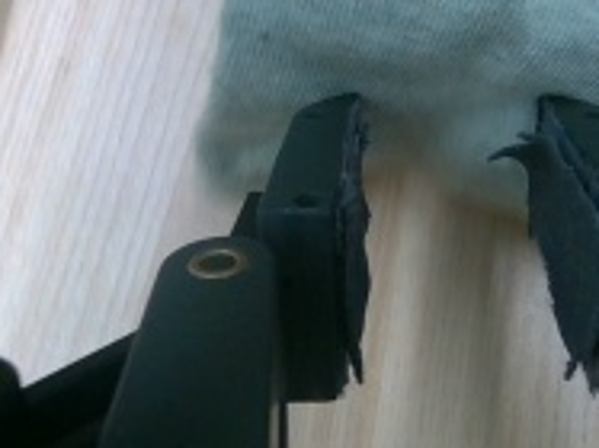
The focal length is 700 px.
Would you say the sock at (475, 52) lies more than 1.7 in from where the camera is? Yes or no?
Yes.
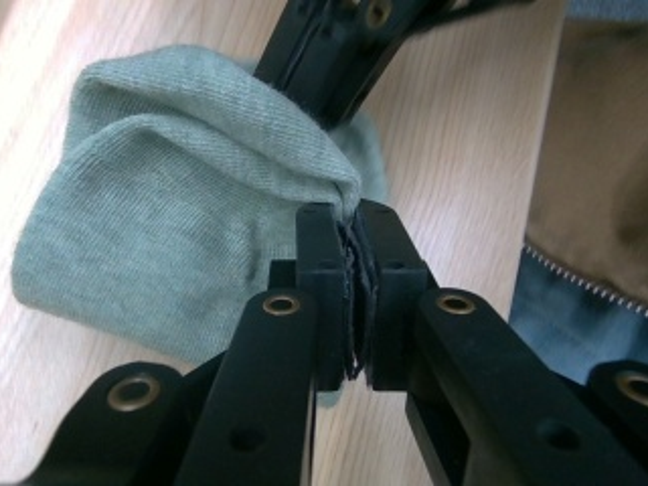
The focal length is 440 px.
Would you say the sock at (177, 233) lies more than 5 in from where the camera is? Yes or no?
No.
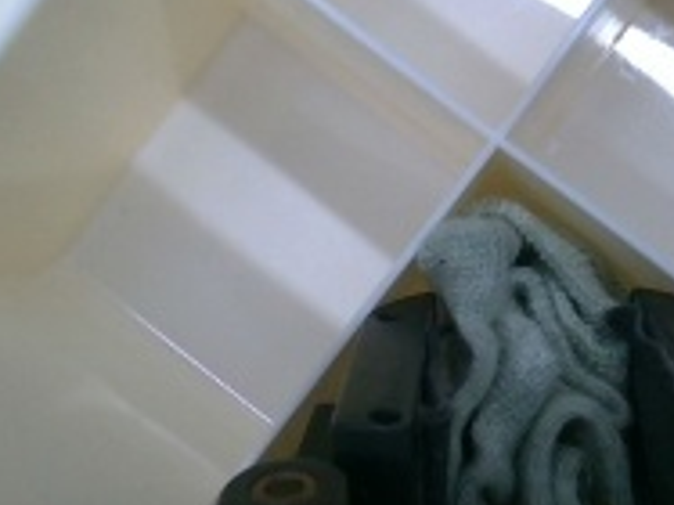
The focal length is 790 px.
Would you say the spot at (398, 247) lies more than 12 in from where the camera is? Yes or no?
No.
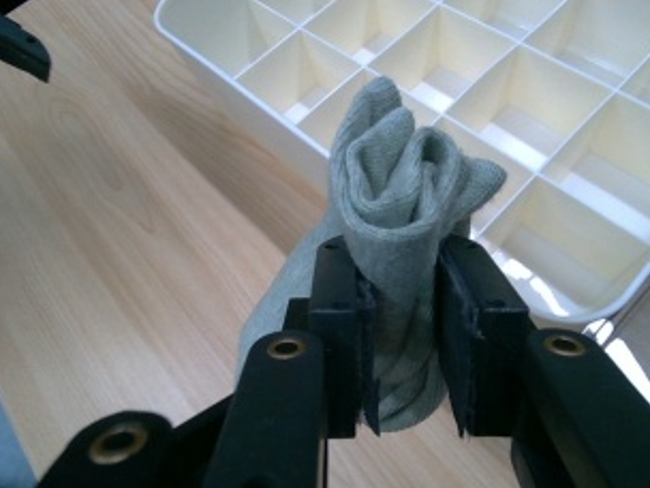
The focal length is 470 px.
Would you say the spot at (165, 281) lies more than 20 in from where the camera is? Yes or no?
No.
